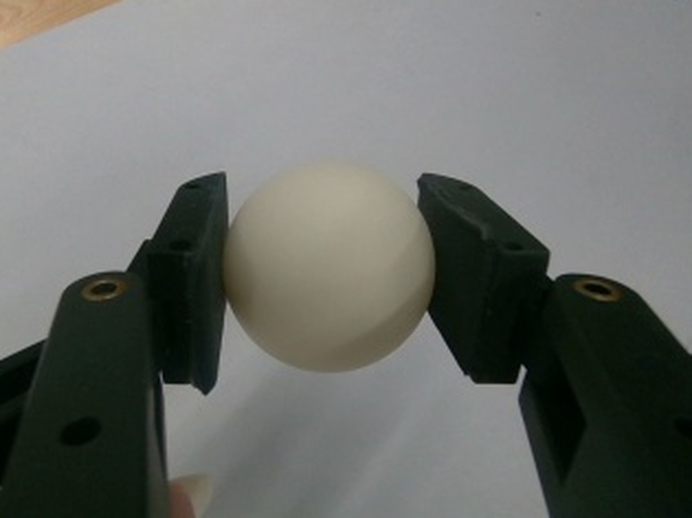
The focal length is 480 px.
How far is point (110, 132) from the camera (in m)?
0.20
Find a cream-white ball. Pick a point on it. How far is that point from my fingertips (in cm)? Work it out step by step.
Where the fingertips would meet: pixel (312, 233), depth ≈ 10.8 cm
Cream-white ball: pixel (328, 279), depth ≈ 9.2 cm
Forward = object depth - fingertip depth = 9.2 - 10.8 = -1.6 cm
Right of the fingertips ≈ 0.2 cm
Down from the fingertips ≈ 1.0 cm
Distance = √(forward² + right² + down²) = √((-1.6)² + 0.2² + 1.0²) = 1.9 cm
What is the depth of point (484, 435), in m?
0.15
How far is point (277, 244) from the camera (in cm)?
9.5
